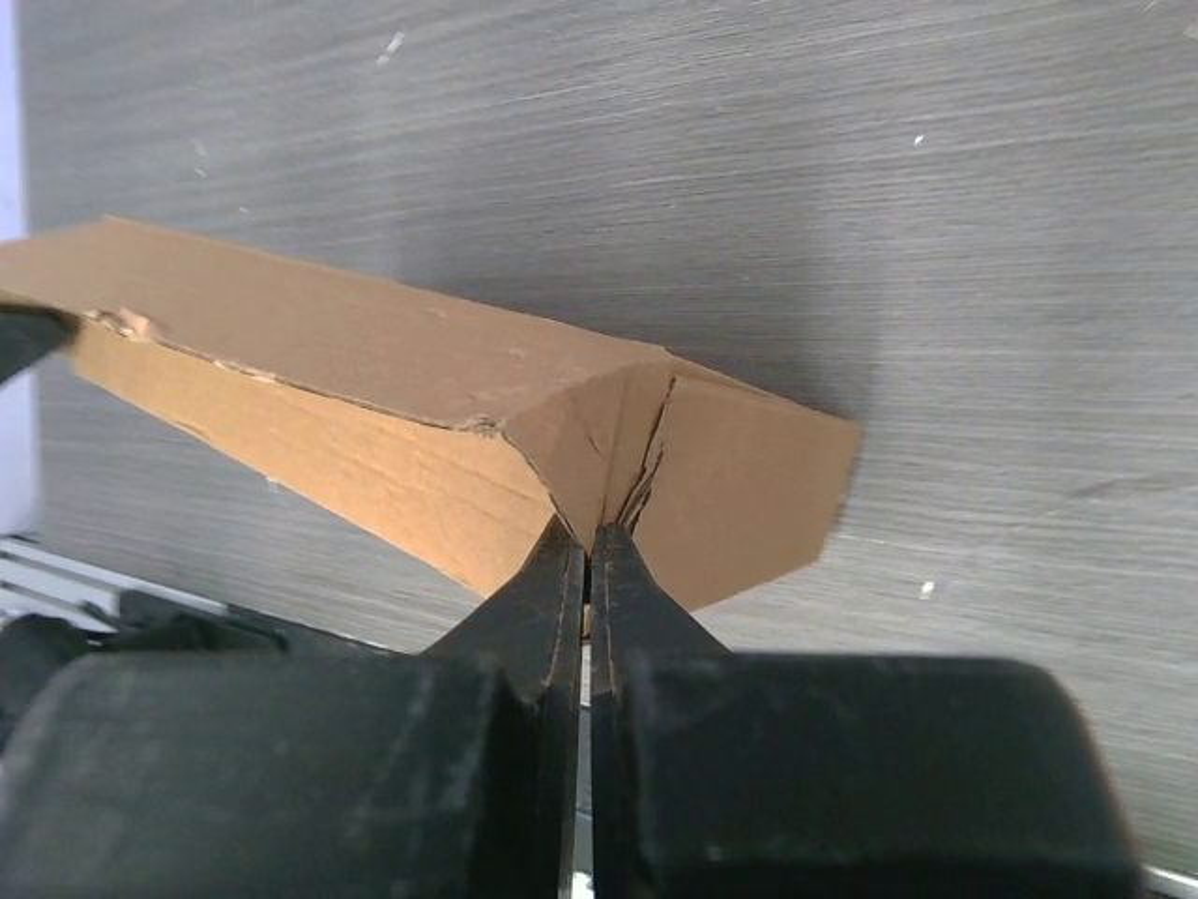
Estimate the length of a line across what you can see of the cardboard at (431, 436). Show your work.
Physical size ≈ 31.4 cm
Endpoints: (70, 349), (827, 533)
Apparent size = sqrt((827 - 70)^2 + (533 - 349)^2) = 779 px
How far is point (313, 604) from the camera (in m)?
0.502
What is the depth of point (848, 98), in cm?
32.1
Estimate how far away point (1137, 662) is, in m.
0.288
